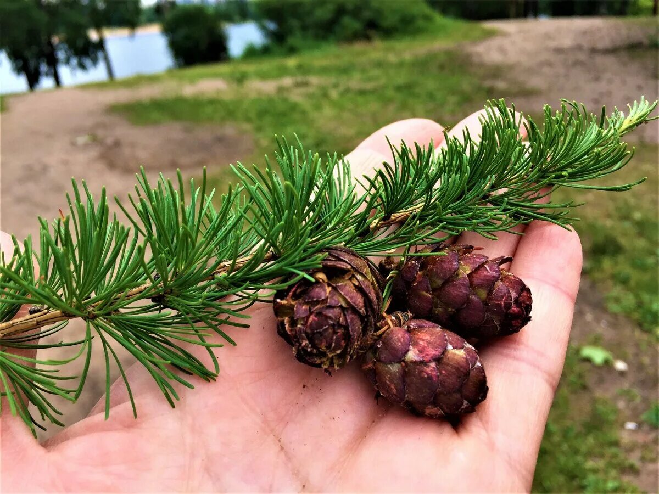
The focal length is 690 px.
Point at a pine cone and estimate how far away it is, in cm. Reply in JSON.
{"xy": [463, 292], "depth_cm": 15.5}
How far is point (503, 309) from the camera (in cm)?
15.5
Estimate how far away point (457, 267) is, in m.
0.155
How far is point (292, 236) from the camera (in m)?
0.150
